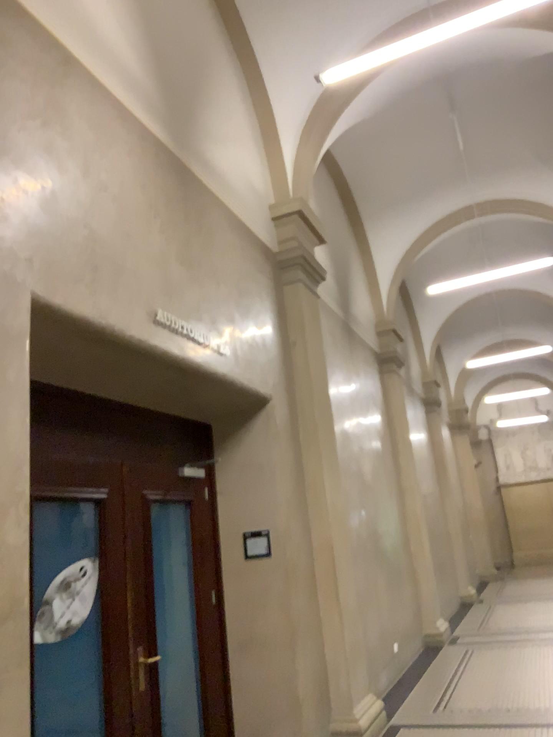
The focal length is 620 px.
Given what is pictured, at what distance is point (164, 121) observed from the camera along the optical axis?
4.26 meters

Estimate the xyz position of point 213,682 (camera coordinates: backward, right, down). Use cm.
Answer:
(-428, -44, 218)

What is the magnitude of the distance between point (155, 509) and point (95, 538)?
62 cm

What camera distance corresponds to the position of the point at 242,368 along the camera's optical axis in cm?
469

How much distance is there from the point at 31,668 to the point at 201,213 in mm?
3094

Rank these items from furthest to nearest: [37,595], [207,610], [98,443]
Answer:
[207,610] > [98,443] > [37,595]

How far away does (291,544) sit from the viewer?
482 centimetres

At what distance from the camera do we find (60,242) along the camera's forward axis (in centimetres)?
291

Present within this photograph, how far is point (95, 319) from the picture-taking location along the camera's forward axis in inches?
121

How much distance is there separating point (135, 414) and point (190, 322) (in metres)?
0.73

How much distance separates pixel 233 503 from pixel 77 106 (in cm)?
299

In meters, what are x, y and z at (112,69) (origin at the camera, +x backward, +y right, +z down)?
(-3.68, -0.98, -1.76)

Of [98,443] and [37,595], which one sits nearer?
[37,595]

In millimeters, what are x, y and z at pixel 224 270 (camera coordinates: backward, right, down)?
(-4801, -409, -741)

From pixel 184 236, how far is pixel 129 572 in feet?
7.15

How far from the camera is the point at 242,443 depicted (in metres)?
4.97

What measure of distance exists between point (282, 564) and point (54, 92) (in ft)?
11.5

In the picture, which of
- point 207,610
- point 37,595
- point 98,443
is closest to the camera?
point 37,595

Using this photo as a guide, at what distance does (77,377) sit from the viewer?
3459 millimetres

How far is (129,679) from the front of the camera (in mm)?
3578

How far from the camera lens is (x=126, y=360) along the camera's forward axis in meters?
3.48
